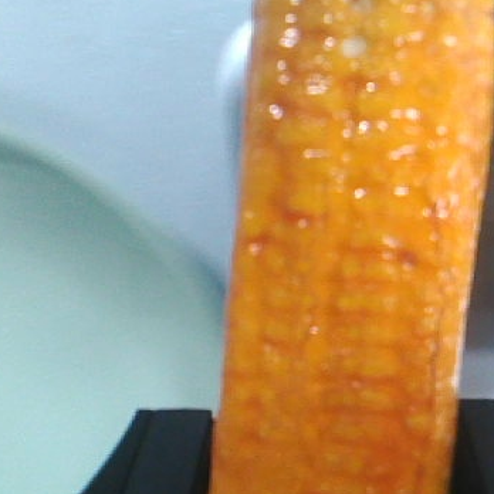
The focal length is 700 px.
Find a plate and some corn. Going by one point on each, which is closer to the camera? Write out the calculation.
Plate: at (31, 314), depth ≈ 21.8 cm
Corn: at (369, 115), depth ≈ 8.7 cm
Depths: 8.7 < 21.8
Closer: corn
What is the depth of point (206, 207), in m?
0.212
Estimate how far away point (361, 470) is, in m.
0.088
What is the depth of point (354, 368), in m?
0.088
